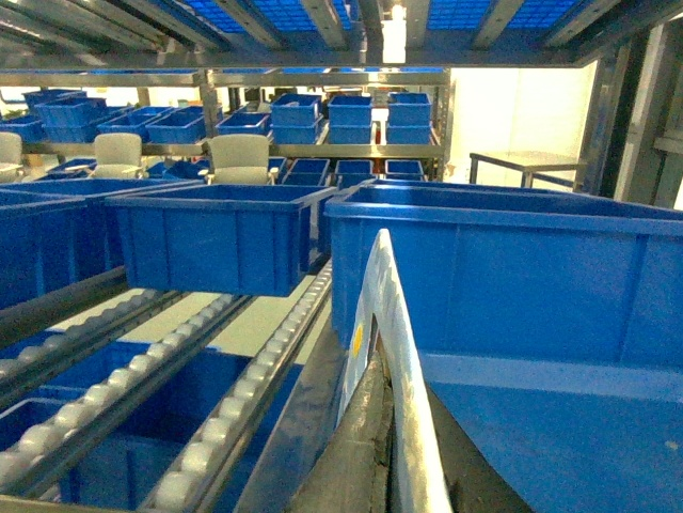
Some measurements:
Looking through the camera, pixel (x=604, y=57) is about 88 cm away.
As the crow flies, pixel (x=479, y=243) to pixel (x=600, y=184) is 61 cm.
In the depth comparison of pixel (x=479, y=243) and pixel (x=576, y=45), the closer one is pixel (x=479, y=243).
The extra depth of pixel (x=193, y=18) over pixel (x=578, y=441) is 44 cm.
